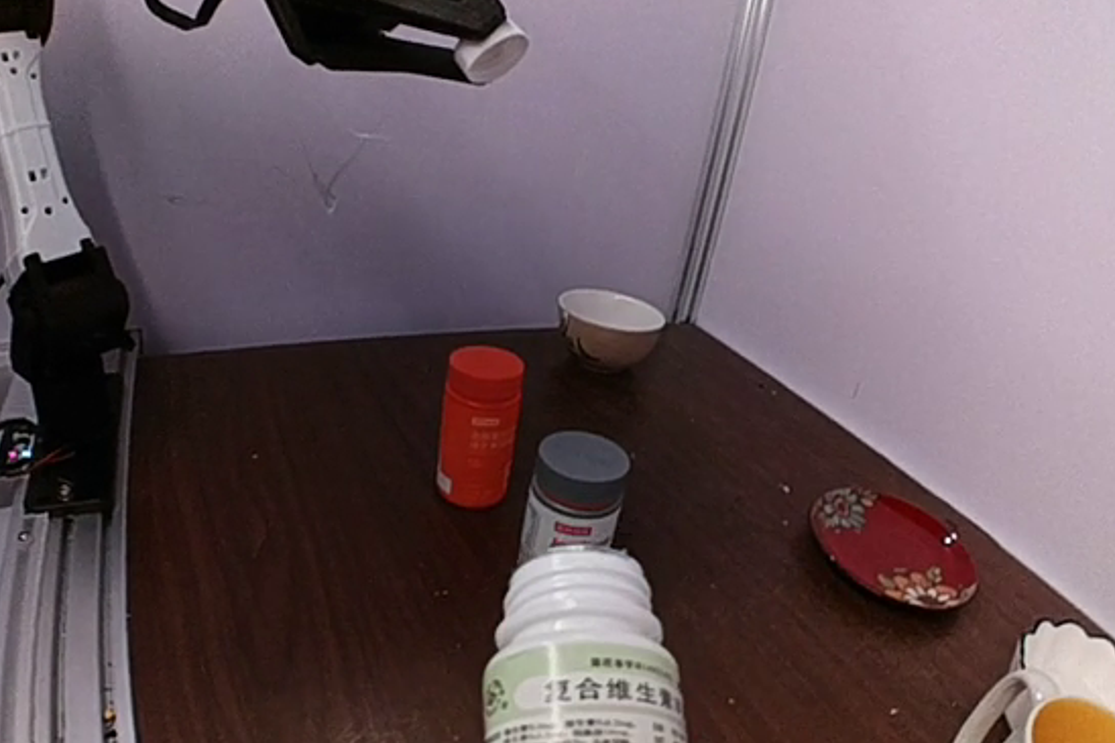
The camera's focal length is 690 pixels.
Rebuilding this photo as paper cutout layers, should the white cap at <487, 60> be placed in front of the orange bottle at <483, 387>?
Yes
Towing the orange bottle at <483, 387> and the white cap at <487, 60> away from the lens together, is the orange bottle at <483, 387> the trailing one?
No
